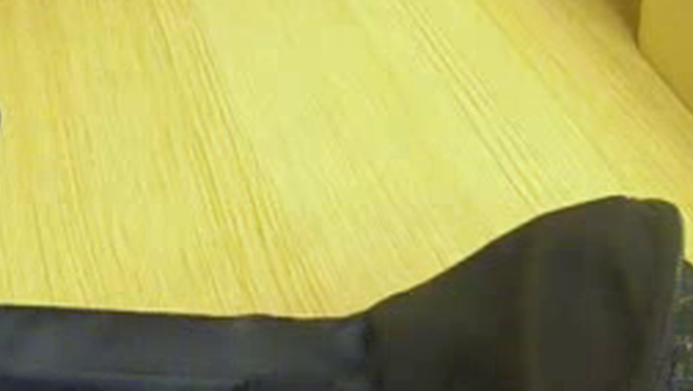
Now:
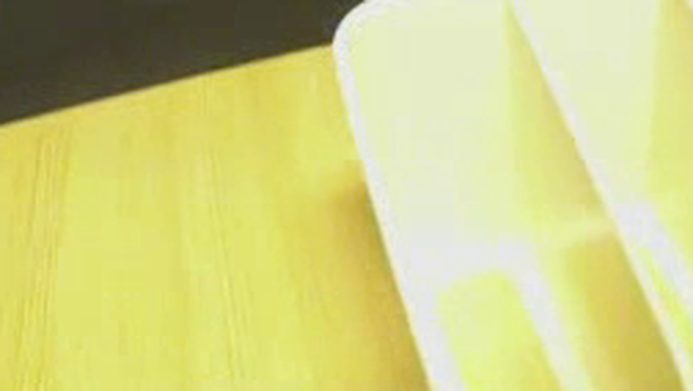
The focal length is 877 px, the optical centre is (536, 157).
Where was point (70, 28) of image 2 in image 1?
out of view
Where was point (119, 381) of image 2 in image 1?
[366, 190]
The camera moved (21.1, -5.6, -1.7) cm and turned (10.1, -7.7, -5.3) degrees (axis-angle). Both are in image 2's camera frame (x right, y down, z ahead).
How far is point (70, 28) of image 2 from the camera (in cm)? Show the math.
In image 1: out of view, so can't triangulate
Depth ~ 59.1 cm
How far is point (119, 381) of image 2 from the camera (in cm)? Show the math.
In image 1: (366, 190)
Lens distortion: too large to triangulate
Depth ~ 45.7 cm
